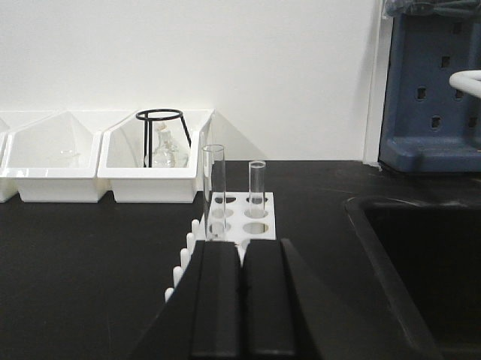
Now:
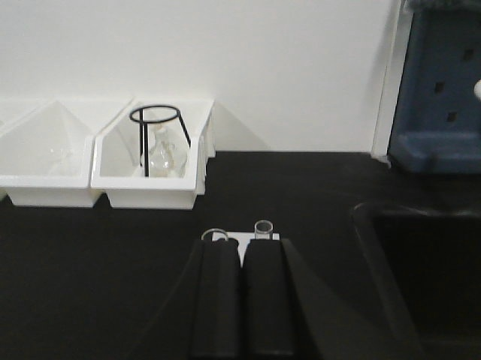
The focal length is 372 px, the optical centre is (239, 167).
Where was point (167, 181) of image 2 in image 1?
[169, 171]
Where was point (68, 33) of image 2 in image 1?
[82, 48]
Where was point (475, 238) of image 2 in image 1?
[464, 227]
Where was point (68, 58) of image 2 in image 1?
[80, 72]
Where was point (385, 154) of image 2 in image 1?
[376, 161]
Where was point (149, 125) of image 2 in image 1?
[153, 124]
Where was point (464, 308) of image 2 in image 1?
[460, 302]
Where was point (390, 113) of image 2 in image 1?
[378, 120]
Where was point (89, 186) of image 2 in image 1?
[95, 176]
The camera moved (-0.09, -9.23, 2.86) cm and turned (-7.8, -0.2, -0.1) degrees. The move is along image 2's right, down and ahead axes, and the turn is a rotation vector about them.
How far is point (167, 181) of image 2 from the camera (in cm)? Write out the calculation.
In image 1: (169, 171)
Lens distortion: small
Corrected for the turn = (169, 171) rotated by (7.8, 0.2, 0.1) degrees = (170, 120)
Shift in y = 120 - 181 = -61 px
Pixels from centre = 120 - 167 = -47 px
Depth = (focal length * move down - pixels from centre * move ahead) / shift = (372 * (-9.23) - (-47) * 2.86) / (-61) = (-3433.56 - (-134.42)) / (-61) = -3299.14 / (-61) = 54.1 cm
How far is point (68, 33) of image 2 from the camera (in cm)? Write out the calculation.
In image 1: (82, 48)
Lens distortion: small
Corrected for the turn = (82, 48) rotated by (7.8, 0.2, 0.1) degrees = (75, -11)
Shift in y = -11 - 33 = -44 px
Pixels from centre = -11 - 167 = -178 px
Depth = (focal length * move down - pixels from centre * move ahead) / shift = (372 * (-9.23) - (-178) * 2.86) / (-44) = (-3433.56 - (-509.08)) / (-44) = -2924.48 / (-44) = 66.5 cm
